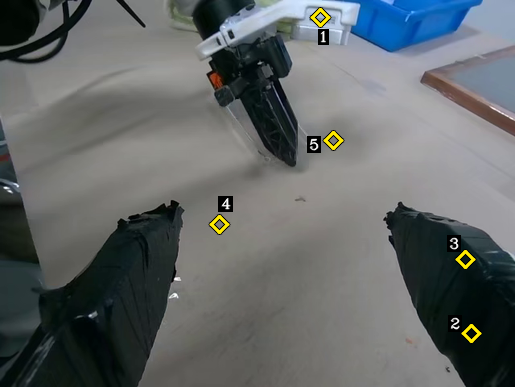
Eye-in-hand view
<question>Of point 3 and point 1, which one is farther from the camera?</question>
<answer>point 1</answer>
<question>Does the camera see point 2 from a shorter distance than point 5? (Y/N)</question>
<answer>Y</answer>
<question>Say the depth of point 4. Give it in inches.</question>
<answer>8.7 inches</answer>
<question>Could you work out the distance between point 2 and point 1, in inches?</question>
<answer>8.2 inches</answer>
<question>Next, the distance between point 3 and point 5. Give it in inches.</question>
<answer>9.5 inches</answer>
